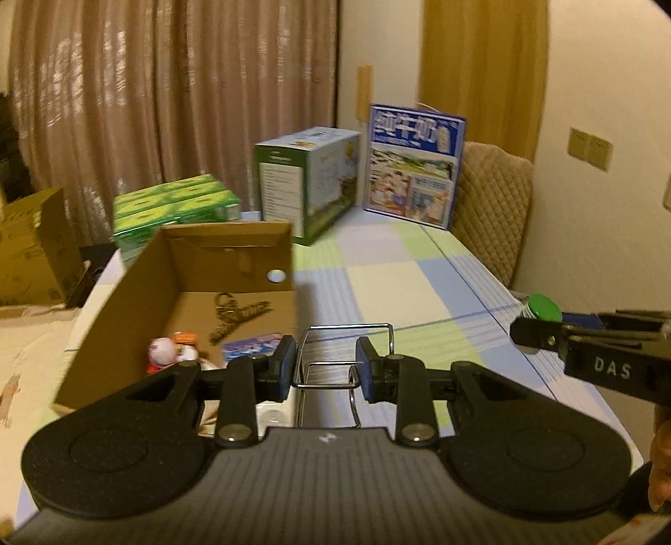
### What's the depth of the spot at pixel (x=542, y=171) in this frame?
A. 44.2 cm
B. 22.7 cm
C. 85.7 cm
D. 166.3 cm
C. 85.7 cm

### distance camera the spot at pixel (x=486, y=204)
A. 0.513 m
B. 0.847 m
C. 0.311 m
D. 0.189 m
B. 0.847 m

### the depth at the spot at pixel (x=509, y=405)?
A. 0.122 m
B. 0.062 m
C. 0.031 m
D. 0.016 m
B. 0.062 m

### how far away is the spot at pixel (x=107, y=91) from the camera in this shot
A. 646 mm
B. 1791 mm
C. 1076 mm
C. 1076 mm

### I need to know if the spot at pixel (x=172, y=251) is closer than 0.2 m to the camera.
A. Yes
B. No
B. No

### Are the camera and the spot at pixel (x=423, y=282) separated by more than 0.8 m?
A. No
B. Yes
A. No

